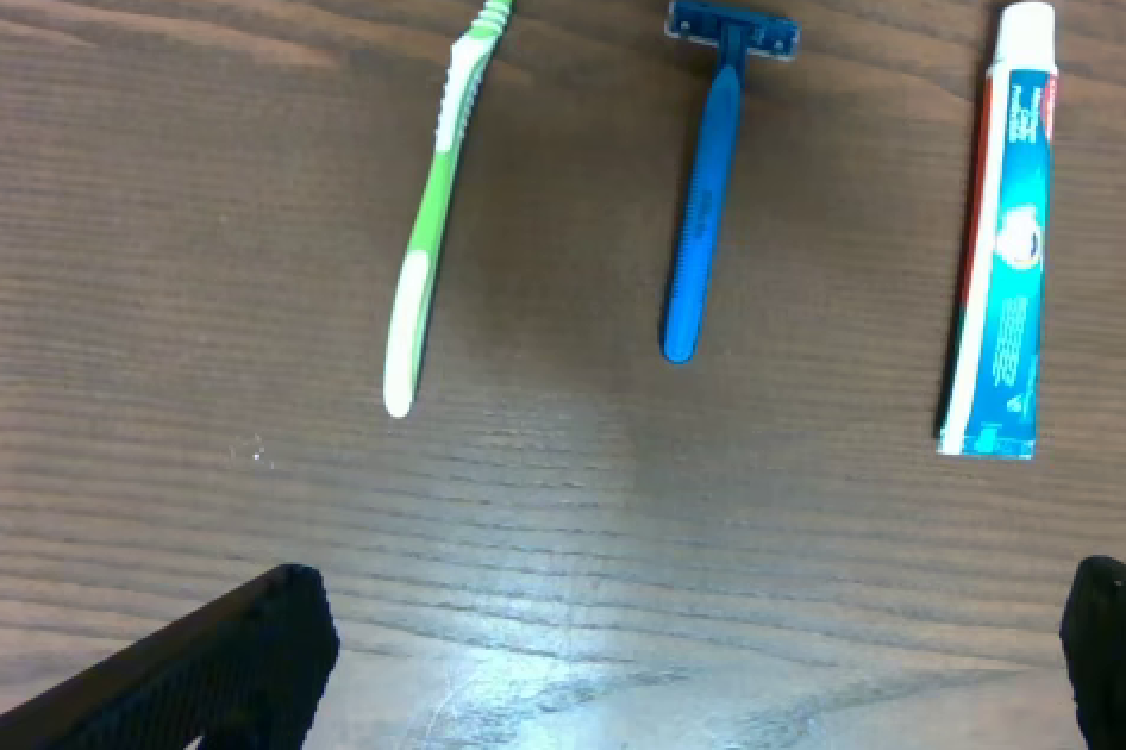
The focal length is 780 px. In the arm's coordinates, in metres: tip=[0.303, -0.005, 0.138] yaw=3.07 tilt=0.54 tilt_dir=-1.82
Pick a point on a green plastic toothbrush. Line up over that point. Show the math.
Green plastic toothbrush: at (405, 339)
Spot straight below the gripper: (626, 473)
Offset right in the picture: about -0.066 m
Offset up in the picture: about 0.039 m
Picture right, in the arm's axes = (cos(yaw), sin(yaw)) = (cos(3.07), sin(3.07)) = (-0.997, 0.072)
Picture up, in the arm's axes = (-sin(yaw), cos(yaw)) = (-0.072, -0.997)
Move = offset right * picture right + offset up * picture up = -0.066 * (-0.997, 0.072) + 0.039 * (-0.072, -0.997) = (0.063, -0.044) m
Target = tip + move = (0.303, -0.005) + (0.063, -0.044) = (0.366, -0.049) m
Length of the move = sqrt(0.063^2 + (-0.044)^2) = 0.077 m
Lined up before the move (within 0.02 m)? 0.077 >= 0.02, so no
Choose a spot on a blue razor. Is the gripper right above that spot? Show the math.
Blue razor: at (734, 29)
Spot straight below the gripper: (626, 473)
Offset right in the picture: about 0.031 m
Offset up in the picture: about 0.139 m
Picture right, in the arm's axes = (cos(yaw), sin(yaw)) = (cos(3.07), sin(3.07)) = (-0.997, 0.072)
Picture up, in the arm's axes = (-sin(yaw), cos(yaw)) = (-0.072, -0.997)
Move = offset right * picture right + offset up * picture up = 0.031 * (-0.997, 0.072) + 0.139 * (-0.072, -0.997) = (-0.041, -0.136) m
Target = tip + move = (0.303, -0.005) + (-0.041, -0.136) = (0.262, -0.141) m
Length of the move = sqrt((-0.041)^2 + (-0.136)^2) = 0.142 m
Lined up (within 0.02 m)? 0.142 >= 0.02, so no
